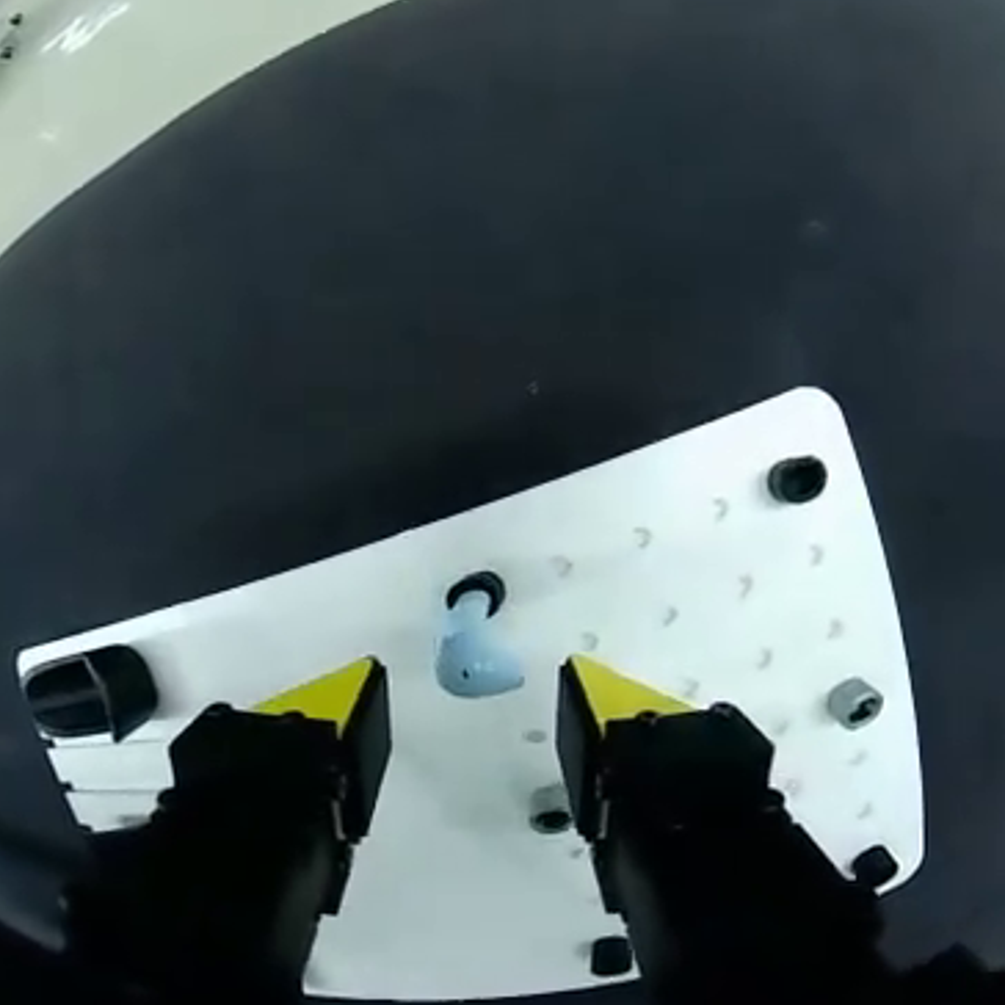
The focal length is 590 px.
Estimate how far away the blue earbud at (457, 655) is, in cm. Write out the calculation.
True span ≈ 1.4 cm
Edge pixels: (434, 667), (499, 636)
Span in pixels = √((499 - 434)² + (667 - 636)²) = 72 px
Distance from the camera = focal length · true span / span in pixels = 590 · 1.4 / 72 = 11.5 cm
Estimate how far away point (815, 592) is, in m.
0.126
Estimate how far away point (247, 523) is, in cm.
16.0
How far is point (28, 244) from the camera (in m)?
0.195
